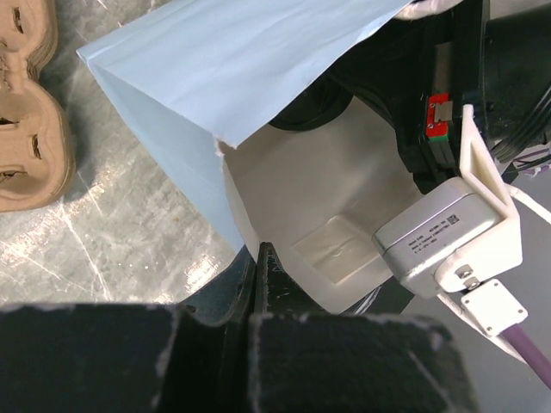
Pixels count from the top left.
> Is pixel 128,132 further away from the camera than pixel 501,310?
Yes
> Estimate the distance between the camera and pixel 52,235.
32.2 centimetres
> Of pixel 349,117 and pixel 145,263, which one is farther from the camera?
Pixel 145,263
> What distance separates pixel 360,129 from pixel 128,132?
22.6 centimetres
> Tell me the distance from the viewpoint to pixel 139,285.
35.1 centimetres
